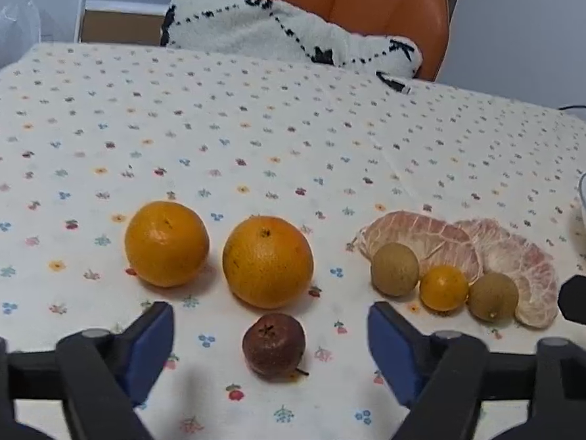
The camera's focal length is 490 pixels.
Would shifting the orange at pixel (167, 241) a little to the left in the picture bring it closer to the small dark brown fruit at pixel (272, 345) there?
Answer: No.
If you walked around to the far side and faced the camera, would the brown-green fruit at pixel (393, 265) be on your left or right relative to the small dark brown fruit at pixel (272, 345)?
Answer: Left.
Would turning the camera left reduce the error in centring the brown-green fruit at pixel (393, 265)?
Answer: No.
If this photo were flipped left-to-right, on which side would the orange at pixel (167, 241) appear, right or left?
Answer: Right.
